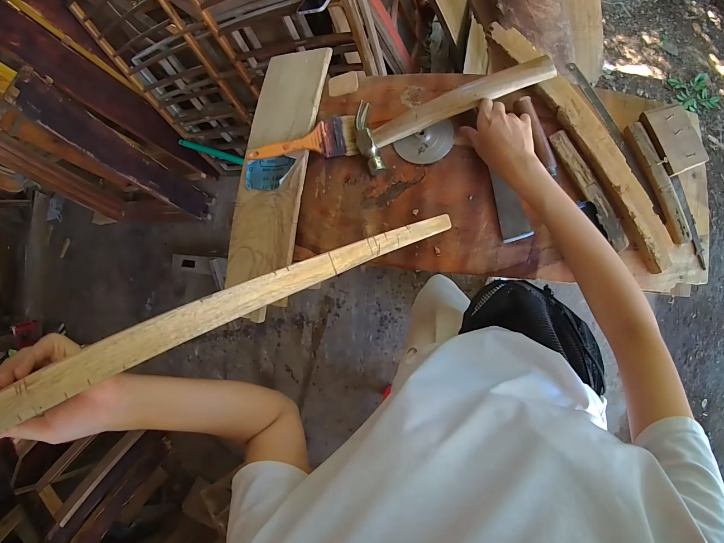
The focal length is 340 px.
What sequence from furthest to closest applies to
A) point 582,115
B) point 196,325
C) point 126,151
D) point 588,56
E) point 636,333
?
point 126,151
point 588,56
point 582,115
point 636,333
point 196,325

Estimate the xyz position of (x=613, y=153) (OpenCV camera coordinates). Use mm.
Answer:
(350, -172, 367)

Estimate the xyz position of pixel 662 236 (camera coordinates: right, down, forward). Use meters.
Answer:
(0.418, -0.052, 0.341)

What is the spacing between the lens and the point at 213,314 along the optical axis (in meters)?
0.208

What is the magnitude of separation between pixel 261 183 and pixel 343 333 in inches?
41.13

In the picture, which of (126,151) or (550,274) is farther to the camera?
(126,151)

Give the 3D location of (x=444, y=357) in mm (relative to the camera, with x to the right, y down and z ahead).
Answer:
(93, 98, 373)

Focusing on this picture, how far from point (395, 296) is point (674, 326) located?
1282 millimetres

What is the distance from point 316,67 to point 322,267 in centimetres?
42.6

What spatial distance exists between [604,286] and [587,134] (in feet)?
0.791

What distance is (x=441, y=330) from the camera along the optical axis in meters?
0.517

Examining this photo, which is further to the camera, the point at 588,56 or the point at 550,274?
the point at 588,56

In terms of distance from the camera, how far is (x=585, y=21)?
0.715 metres

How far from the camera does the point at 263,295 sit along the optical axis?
237 mm

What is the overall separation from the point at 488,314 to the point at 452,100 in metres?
0.301

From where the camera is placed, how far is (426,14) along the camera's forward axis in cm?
131.2

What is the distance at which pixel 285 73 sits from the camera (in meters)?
0.548

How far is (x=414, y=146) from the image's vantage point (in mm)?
497

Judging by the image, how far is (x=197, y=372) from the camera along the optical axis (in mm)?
1837

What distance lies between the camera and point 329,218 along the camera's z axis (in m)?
0.544

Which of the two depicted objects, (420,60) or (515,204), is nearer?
(515,204)

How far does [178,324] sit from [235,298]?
1.77 inches

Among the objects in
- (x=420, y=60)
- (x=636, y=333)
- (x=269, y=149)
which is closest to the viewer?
(x=636, y=333)
